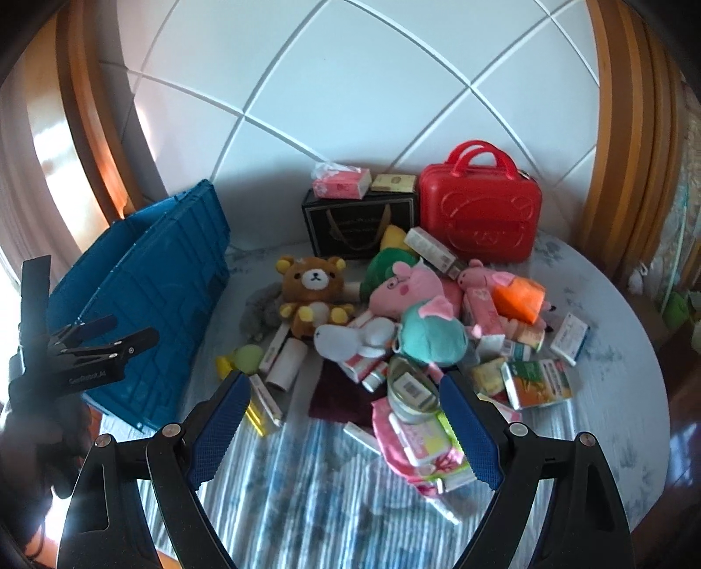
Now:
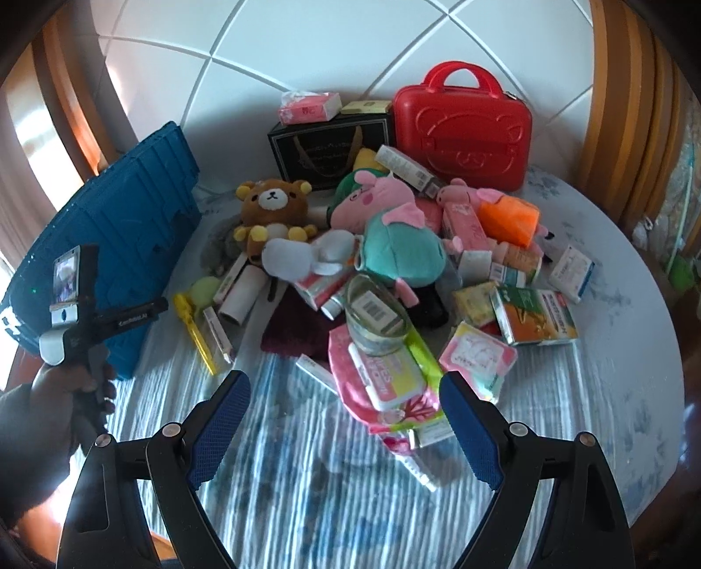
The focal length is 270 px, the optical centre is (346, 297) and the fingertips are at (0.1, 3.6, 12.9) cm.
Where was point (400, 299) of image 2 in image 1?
[430, 376]
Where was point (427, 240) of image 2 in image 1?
[454, 329]
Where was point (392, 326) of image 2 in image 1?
[427, 402]
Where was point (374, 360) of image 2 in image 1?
[410, 427]
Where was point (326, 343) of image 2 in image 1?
[370, 413]
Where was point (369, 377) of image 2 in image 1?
[407, 441]
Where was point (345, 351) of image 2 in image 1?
[386, 420]
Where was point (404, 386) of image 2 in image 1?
[434, 447]
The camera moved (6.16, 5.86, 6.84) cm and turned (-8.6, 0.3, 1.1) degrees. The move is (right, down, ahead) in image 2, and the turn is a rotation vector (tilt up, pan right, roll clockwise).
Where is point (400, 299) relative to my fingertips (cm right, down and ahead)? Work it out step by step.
Match in image 1: (430, 376)
Lens distortion: too large to triangulate
Depth by eye ≈ 32.9 cm
Right of the camera = (x - centre x) * depth / focal length = (400 - 346) * 32.9 / 270 = 6.6 cm
Down from the camera = (y - centre y) * depth / focal length = (299 - 297) * 32.9 / 270 = 0.2 cm
Offset = (right, down, depth) - fingertips = (6.6, 0.2, 32.9) - (0.1, 3.6, 12.9) = (6.5, -3.4, 20.0) cm
Between the fingers? no
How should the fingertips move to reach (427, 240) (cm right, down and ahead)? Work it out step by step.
Match in image 1: (454, 329)
Lens distortion: too large to triangulate
Depth by eye ≈ 31.3 cm
Right of the camera ≈ 9.8 cm
Down from the camera ≈ -7.0 cm
Offset = (right, down, depth) - fingertips = (9.8, -7.0, 31.3) - (0.1, 3.6, 12.9) = (9.7, -10.6, 18.4) cm
Between the fingers? no
